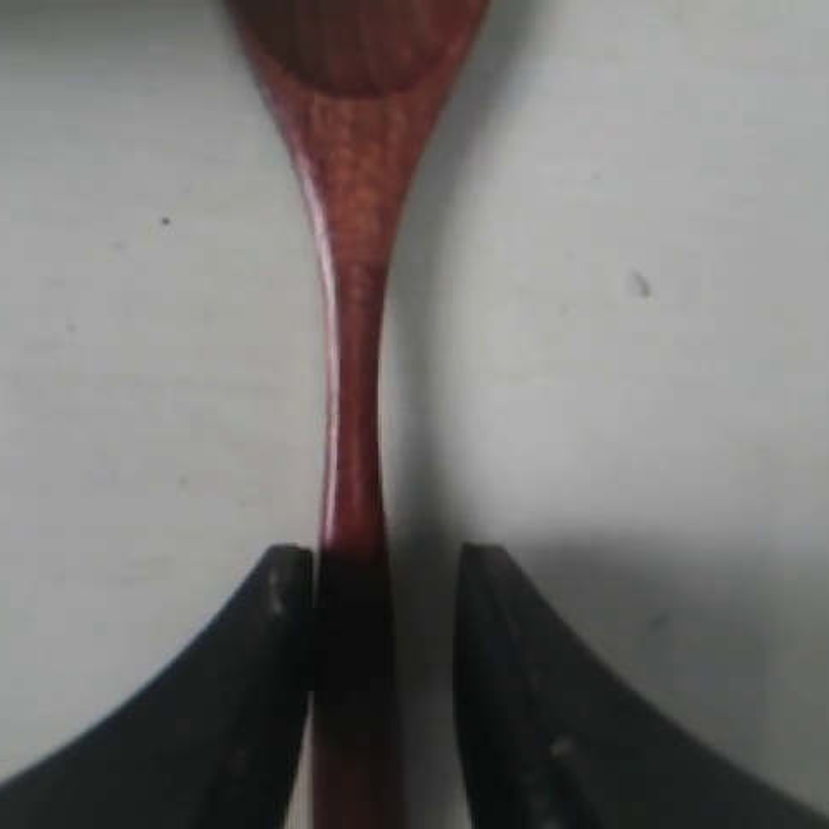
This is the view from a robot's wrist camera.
**Please report the up or down distance, in the wrist camera image, between the gripper's pointing line and the dark red wooden spoon @ 356,73. (in mm) Return JSON. Positive means down.**
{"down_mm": -70}

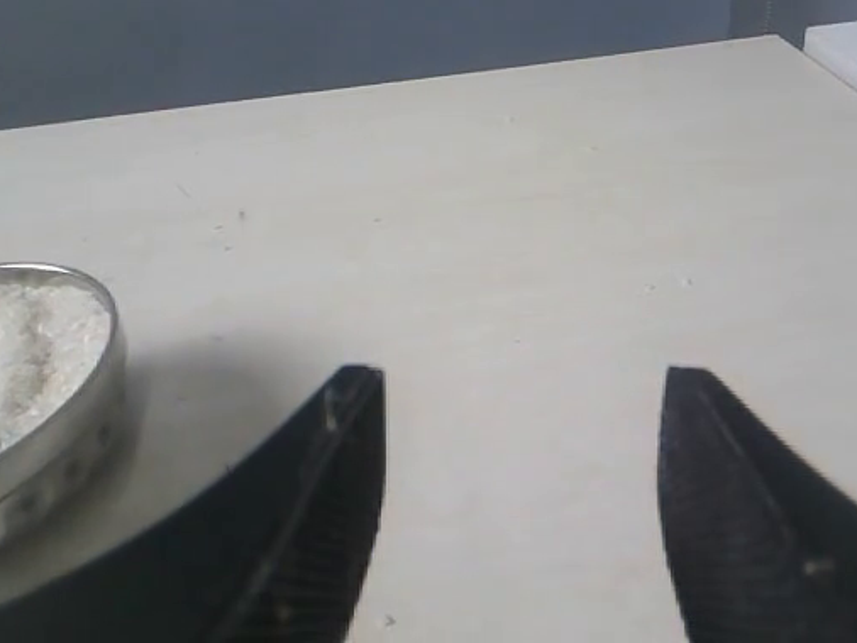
**Please report the up or down distance, in the wrist camera image, between the gripper's pointing line and the small steel bowl @ 49,464. (in mm) Return JSON. Use signs: + is down.**
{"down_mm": 115}

